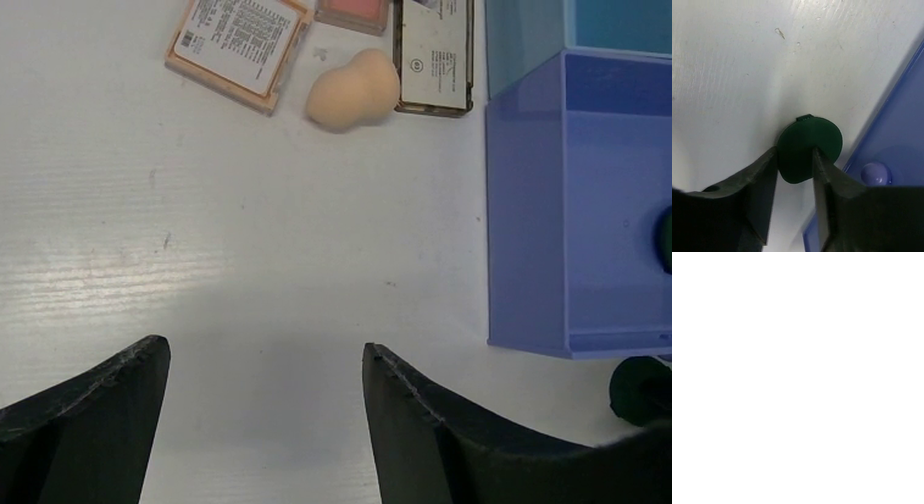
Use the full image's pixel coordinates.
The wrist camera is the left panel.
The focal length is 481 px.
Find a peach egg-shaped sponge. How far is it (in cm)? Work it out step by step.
Position in the image: (352, 88)
Opposite edges: (312, 120), (395, 71)
Size in the image = sqrt((395 - 312)^2 + (120 - 71)^2) = 96 px
Physical size ≈ 5.4 cm
Distance = focal length * physical size / size in the image = 481 * 5.4 / 96 = 27.1 cm
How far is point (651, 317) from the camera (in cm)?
34.5
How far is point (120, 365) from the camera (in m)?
0.117
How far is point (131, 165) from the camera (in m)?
0.281
